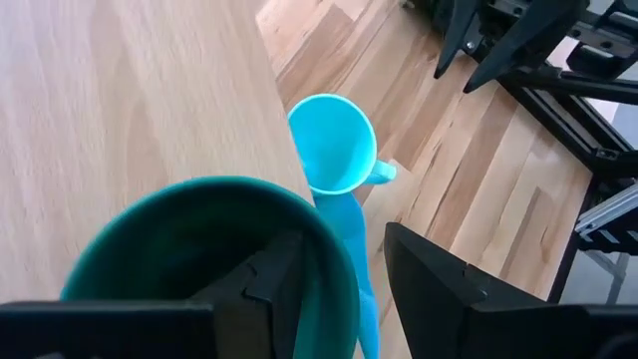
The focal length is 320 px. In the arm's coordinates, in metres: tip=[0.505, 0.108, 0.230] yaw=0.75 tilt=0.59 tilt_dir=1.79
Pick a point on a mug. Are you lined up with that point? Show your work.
Mug: pixel (331, 128)
Where the gripper would land: (288, 235)
Offset right in the image ≈ 0.058 m
Offset up in the image ≈ 0.099 m
Image right, in the arm's axes = (cos(yaw), sin(yaw)) = (cos(0.75), sin(0.75)) = (0.732, 0.682)
Image up, in the arm's axes = (-sin(yaw), cos(yaw)) = (-0.682, 0.732)
Move = offset right × image right + offset up × image up = 0.058 × (0.732, 0.682) + 0.099 × (-0.682, 0.732) = (-0.025, 0.112) m
Goal = tip + move = (0.505, 0.108) + (-0.025, 0.112) = (0.480, 0.220) m
Length of the move = √((-0.025)² + 0.112²) = 0.115 m
Lined up (within 0.02 m)? 0.115 ≥ 0.02, so no
